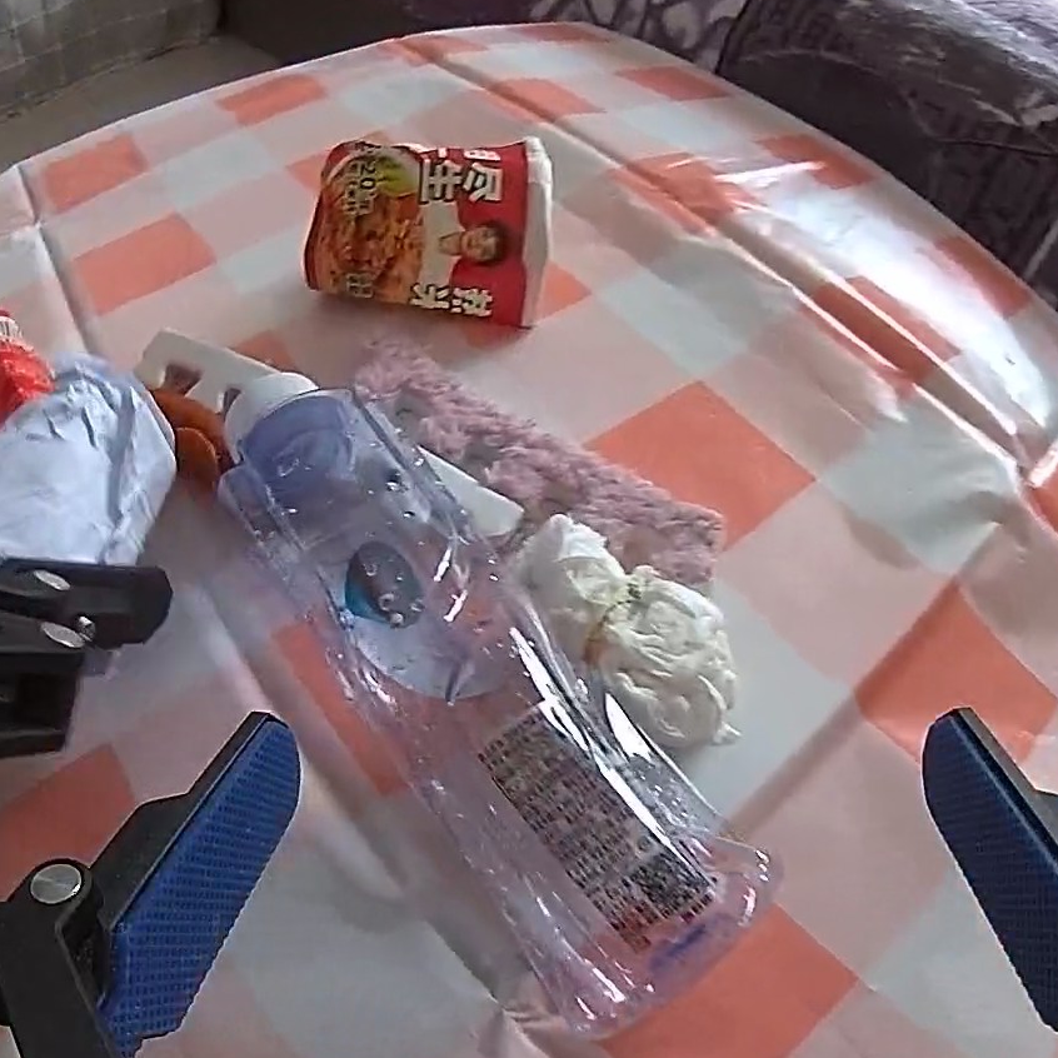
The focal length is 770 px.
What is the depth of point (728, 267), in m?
0.30
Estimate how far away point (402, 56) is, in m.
0.40
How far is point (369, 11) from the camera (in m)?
0.73
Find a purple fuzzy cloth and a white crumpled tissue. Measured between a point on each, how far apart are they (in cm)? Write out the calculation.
Purple fuzzy cloth: at (517, 454), depth ≈ 22.5 cm
White crumpled tissue: at (642, 617), depth ≈ 17.6 cm
Offset across the image ≈ 5.4 cm
Depth offset = 22.5 - 17.6 = 4.9 cm
Straight-line distance = √(offset across the image² + depth offset²) = √(5.4² + 4.9²) = 7.3 cm
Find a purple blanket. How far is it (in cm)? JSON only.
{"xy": [991, 65], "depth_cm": 37.8}
